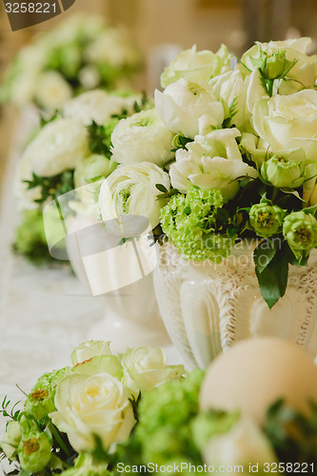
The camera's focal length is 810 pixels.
Seen from the camera, of the green leaf @ <273, 279> and the floral centerpiece arrangement @ <68, 160> the further one is the floral centerpiece arrangement.
Measured across, the white lisianthus flower @ <210, 164> comes to 6.2 cm.
The estimated depth of the green viburnum flower @ <168, 421> from the camera is 54.6 cm.
As the crow flies, the white pedestal vase @ <117, 285> to the floral centerpiece arrangement @ <68, 160> is 16.1 cm.
